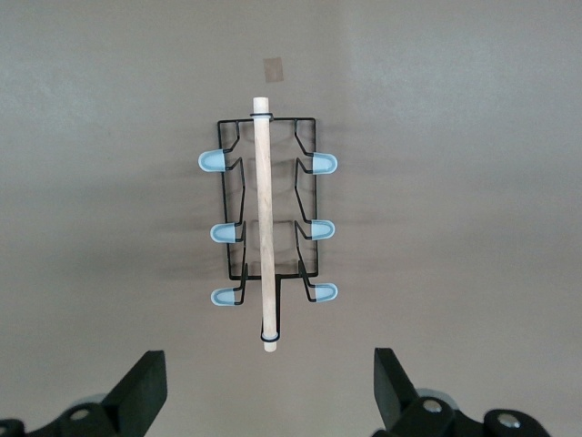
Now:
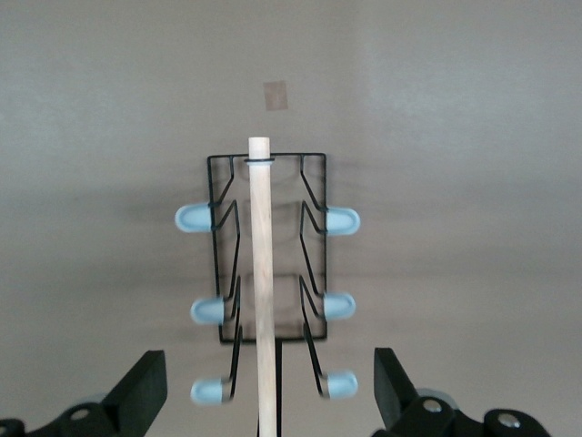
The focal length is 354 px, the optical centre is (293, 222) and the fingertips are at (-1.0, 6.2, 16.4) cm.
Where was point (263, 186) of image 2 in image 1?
[264, 134]
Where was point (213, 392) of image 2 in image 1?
[228, 297]
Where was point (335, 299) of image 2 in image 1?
[320, 224]
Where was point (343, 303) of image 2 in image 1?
[326, 228]
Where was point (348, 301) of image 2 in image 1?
[330, 227]
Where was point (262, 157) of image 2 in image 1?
[263, 111]
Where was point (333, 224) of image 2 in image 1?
[317, 166]
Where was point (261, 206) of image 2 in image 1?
[263, 149]
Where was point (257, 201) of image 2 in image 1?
[260, 145]
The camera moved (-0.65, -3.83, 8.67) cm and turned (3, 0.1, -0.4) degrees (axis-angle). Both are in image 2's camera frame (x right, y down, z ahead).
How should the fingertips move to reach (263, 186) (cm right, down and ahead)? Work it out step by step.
In image 1: (264, 134)
Lens distortion: small
With the camera's turn undone = (264, 134) rotated by (-3, -0.1, 0.4) degrees = (264, 153)
Parallax in y = 153 - 186 = -33 px
Pixels from centre = 153 - 222 = -69 px
Depth = (focal length × move down - pixels from centre × move ahead) / parallax = (354 × (-3.83) - (-69) × 8.67) / (-33) = (-1355.82 - (-598.23)) / (-33) = -757.59 / (-33) = 23.0 cm
Right of the camera = (x - centre x) × depth / focal length = (263 - 293) × 23.0 / 354 = -1.9 cm
Down from the camera = (y - centre y) × depth / focal length = (186 - 222) × 23.0 / 354 = -2.3 cm
From the fingertips = (right, down, depth) - fingertips = (-1.9, -2.3, 23.0) - (-1.0, 6.2, 16.4) = (-0.9, -8.5, 6.6) cm
If I closed now, would that point be between the fingertips? no
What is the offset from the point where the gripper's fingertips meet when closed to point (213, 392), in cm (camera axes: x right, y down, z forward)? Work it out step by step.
In image 1: (228, 297)
Lens distortion: small
With the camera's turn undone = (228, 297) rotated by (-3, -0.1, 0.4) degrees = (226, 316)
Parallax in y = 316 - 392 = -76 px
Pixels from centre = 316 - 222 = 94 px
Depth = (focal length × move down - pixels from centre × move ahead) / parallax = (354 × (-3.83) - 94 × 8.67) / (-76) = (-1355.82 - 814.98) / (-76) = -2170.8 / (-76) = 28.6 cm
Right of the camera ≈ -6.6 cm
Down from the camera ≈ 13.9 cm
From the fingertips = (right, down, depth) - fingertips = (-6.6, 13.9, 28.6) - (-1.0, 6.2, 16.4) = (-5.6, 7.7, 12.2) cm
If I closed now, would that point be between the fingertips? no
